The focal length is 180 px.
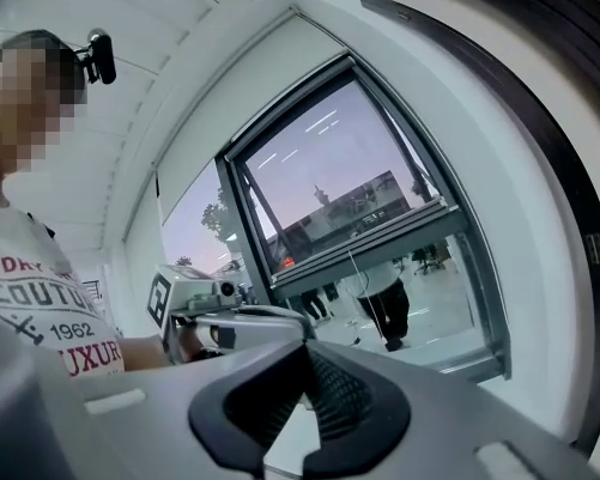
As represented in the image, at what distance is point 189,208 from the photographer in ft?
3.733

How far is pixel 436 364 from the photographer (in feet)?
1.884

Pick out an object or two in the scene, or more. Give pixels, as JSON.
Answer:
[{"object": "thin cord", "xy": [364, 281]}]

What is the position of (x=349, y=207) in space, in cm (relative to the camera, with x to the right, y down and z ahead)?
(19.0, -12.7, 68.7)

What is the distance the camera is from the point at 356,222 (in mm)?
675

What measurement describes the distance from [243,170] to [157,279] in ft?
2.905

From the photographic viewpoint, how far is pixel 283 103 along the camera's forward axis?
2.510 feet

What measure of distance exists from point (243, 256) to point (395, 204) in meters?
0.713

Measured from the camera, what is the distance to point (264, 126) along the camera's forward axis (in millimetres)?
826

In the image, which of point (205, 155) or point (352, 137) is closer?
point (352, 137)

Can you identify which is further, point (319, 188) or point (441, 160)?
point (319, 188)

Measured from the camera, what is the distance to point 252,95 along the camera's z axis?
2.732 ft

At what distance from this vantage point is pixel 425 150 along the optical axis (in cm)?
51.5

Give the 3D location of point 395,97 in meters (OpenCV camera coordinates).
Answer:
(0.348, -0.537, 0.532)

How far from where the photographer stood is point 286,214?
81.9 centimetres

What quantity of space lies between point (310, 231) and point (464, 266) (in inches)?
26.09

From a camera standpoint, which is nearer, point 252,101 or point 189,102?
point 252,101

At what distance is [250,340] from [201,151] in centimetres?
126.8
